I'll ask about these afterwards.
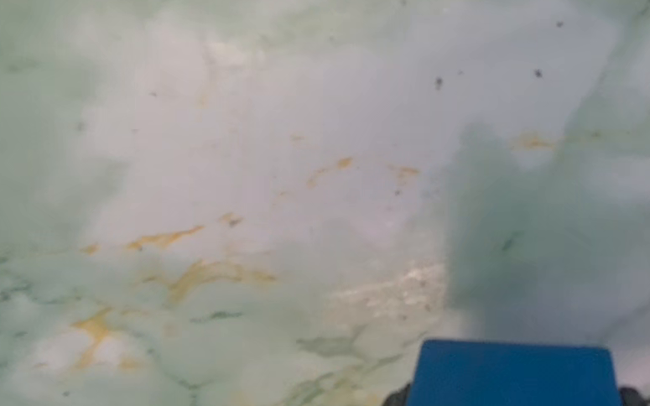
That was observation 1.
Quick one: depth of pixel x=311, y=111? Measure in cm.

11.0

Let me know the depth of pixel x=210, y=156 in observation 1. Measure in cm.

12.3

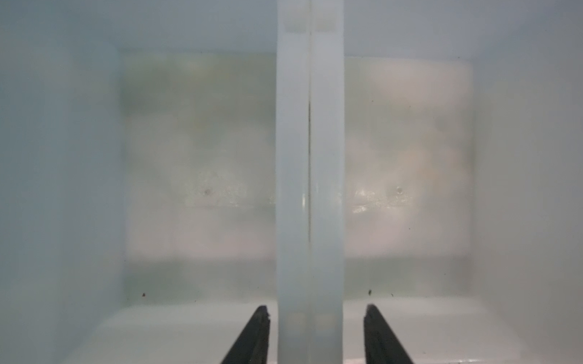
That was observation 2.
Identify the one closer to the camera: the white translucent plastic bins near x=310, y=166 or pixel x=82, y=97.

white translucent plastic bins near x=310, y=166

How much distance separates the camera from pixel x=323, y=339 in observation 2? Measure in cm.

7.7

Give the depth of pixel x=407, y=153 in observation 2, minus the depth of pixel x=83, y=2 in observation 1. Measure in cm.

2.8

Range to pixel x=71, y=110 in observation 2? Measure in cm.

12.1

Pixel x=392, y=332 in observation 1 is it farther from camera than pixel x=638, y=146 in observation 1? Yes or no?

Yes

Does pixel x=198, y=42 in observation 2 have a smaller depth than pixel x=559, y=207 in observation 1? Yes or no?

No

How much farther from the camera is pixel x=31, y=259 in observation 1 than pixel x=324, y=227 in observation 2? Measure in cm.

7.6

